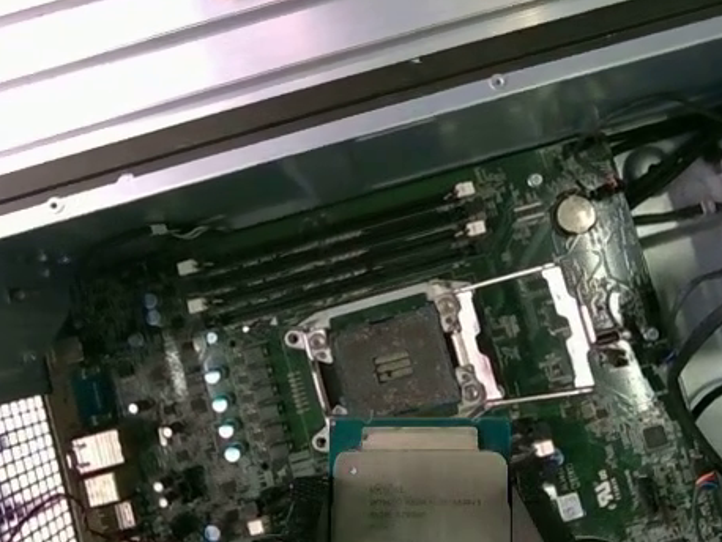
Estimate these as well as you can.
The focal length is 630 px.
What's the depth to the cpu cover @ [538, 330]?
=> 32.6 cm
Find the distance between point [360, 471] and the camera.
=> 15.2 cm
How far from the camera would you say point [503, 60] is?
=> 18.3 cm
Which one is deeper in the image, point [294, 13] or point [525, 63]?
=> point [294, 13]
Depth-wise, point [412, 33] or point [29, 290]: which comes first?
=> point [29, 290]
Estimate depth: point [27, 523].
=> 26.7 cm
Tell me how far it is between the cpu cover @ [538, 330] and point [525, 63].
=> 17.6 cm
